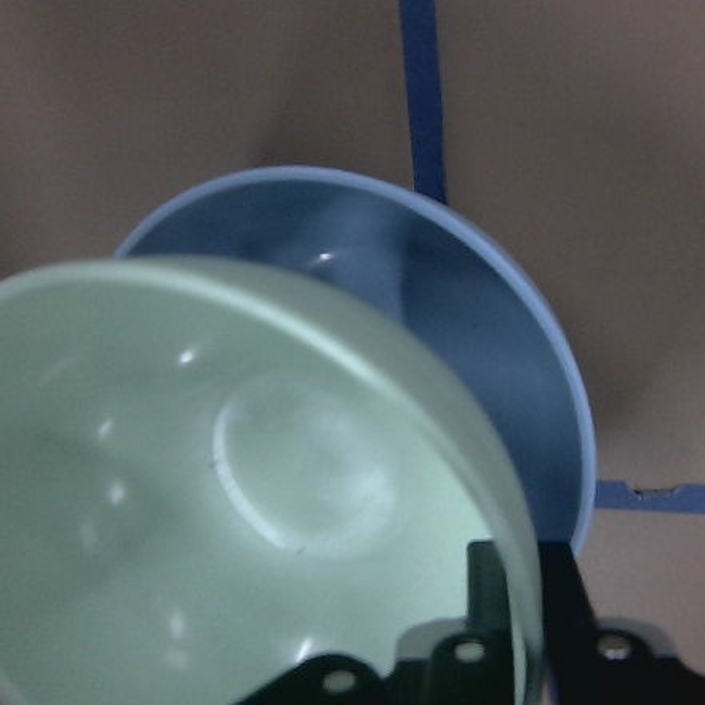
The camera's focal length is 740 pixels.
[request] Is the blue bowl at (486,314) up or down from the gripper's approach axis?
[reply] You'd move up.
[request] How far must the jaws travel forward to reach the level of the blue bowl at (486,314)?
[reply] Close to 2.5 in.
